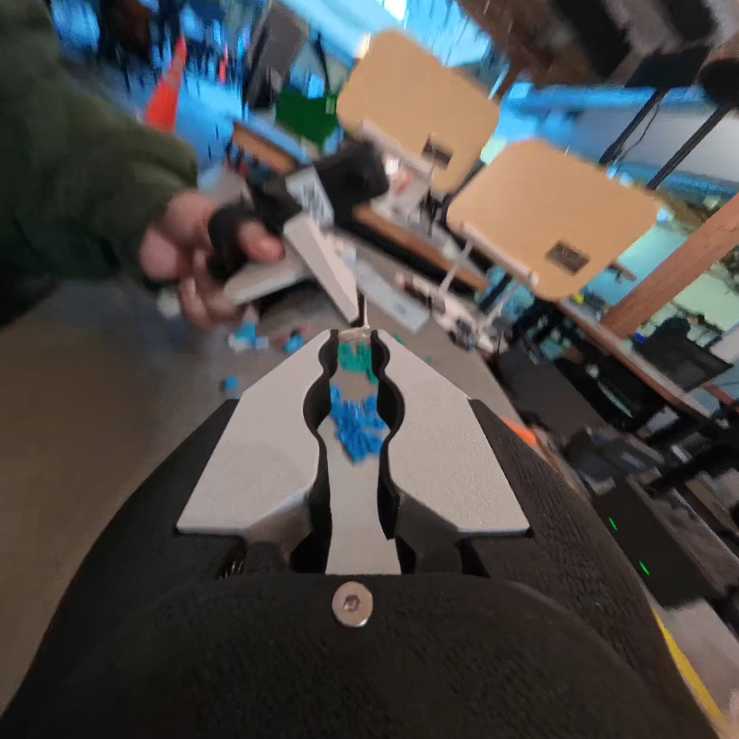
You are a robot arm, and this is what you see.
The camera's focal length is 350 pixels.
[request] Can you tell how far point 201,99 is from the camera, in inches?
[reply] The depth is 171 in.
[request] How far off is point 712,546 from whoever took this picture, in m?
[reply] Point 712,546 sits about 2.55 m away.
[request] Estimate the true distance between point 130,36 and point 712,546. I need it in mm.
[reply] My estimate is 6471 mm.
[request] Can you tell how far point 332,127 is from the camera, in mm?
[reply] Its depth is about 1201 mm.
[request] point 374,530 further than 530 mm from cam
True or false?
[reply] False.
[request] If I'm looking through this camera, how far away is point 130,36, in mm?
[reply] 3161 mm, roughly.
